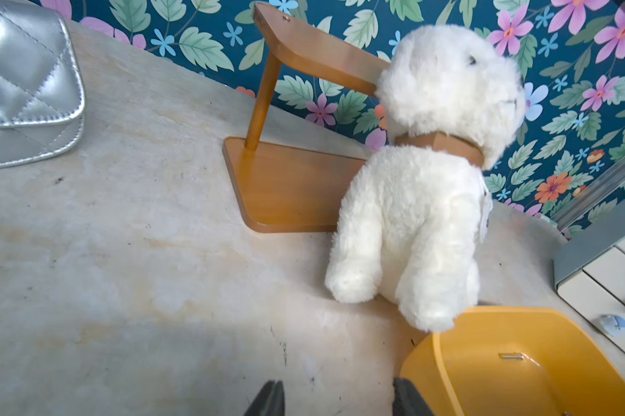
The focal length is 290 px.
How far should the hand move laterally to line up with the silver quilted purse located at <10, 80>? Maybe 21.3 centimetres to the left.
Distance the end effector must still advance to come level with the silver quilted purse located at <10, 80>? Estimated 14.4 centimetres.
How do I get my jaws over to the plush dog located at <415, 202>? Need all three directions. I'd say 5.6 centimetres to the right, 0.2 centimetres up and 14.7 centimetres forward.
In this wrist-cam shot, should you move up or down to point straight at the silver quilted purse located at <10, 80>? Up in the wrist-cam view.
